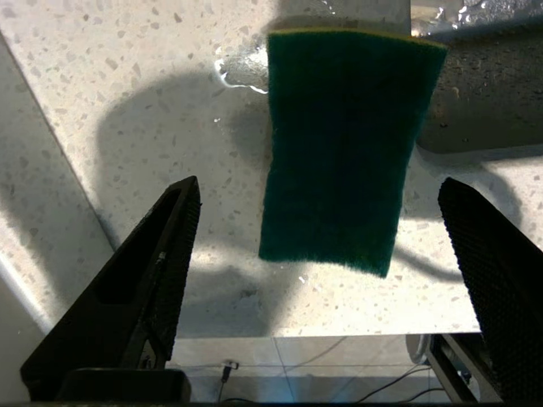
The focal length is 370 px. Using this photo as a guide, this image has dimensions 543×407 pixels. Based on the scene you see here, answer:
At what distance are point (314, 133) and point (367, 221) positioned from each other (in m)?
0.04

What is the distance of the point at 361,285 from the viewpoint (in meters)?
0.18

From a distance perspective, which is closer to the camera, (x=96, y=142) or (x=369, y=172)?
(x=369, y=172)

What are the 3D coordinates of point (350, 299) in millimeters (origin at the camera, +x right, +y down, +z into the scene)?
(41, 50, 189)

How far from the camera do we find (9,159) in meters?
0.15

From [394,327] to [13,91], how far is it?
0.21m

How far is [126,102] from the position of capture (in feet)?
0.52

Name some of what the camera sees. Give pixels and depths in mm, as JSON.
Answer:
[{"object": "green sponge", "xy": [343, 147], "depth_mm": 139}, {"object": "small puddle", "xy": [239, 73], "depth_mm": 142}]

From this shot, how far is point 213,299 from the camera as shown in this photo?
0.680 feet

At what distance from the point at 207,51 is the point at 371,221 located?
91 millimetres

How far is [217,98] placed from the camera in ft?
0.49

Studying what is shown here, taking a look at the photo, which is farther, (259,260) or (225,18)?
(259,260)

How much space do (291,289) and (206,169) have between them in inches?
3.04

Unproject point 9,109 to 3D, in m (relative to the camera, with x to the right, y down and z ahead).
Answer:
(-0.104, -0.037, 0.151)

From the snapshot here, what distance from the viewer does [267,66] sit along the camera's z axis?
0.457ft

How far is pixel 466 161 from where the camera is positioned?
144mm

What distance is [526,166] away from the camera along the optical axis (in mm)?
138
